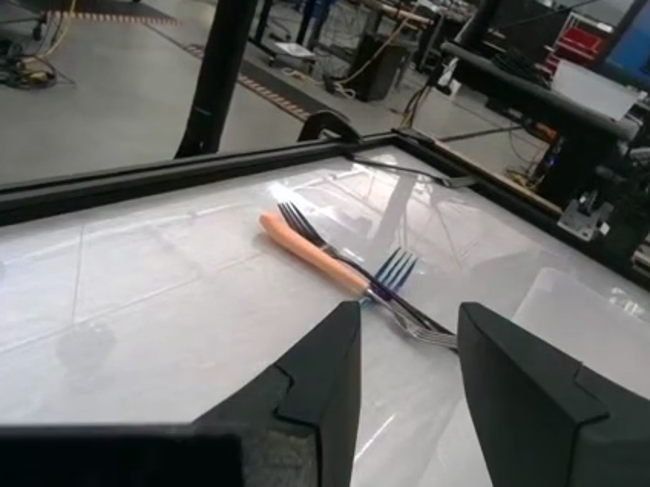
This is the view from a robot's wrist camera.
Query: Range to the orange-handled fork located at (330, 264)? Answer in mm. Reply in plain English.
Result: Maybe 408 mm.
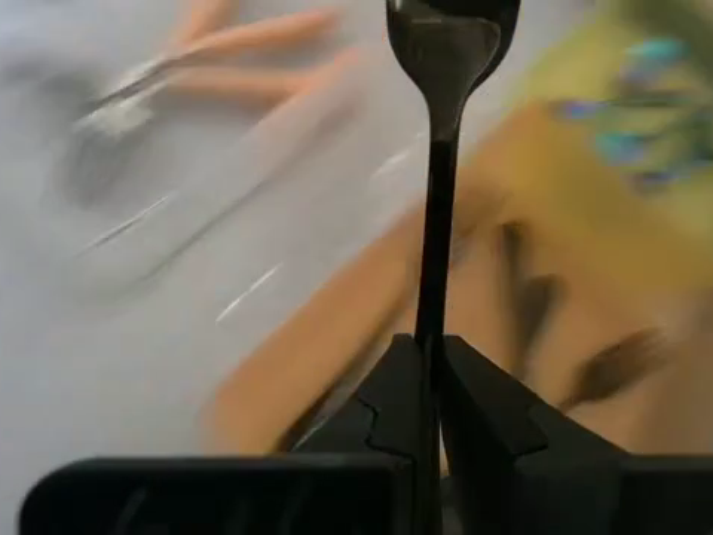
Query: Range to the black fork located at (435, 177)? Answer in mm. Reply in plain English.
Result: Maybe 93 mm.
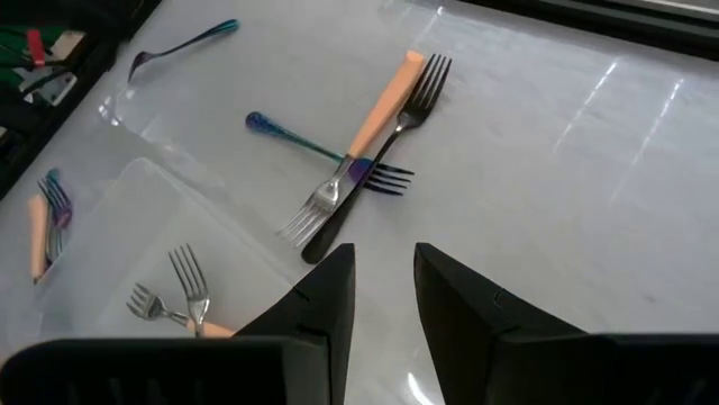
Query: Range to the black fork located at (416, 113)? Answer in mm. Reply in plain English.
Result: Maybe 316 mm.
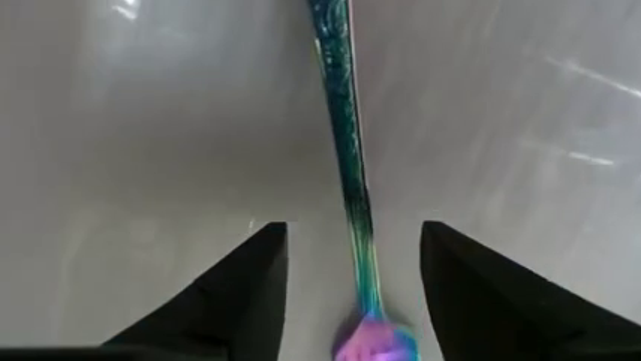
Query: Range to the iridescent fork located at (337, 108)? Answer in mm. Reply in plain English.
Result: Maybe 119 mm.
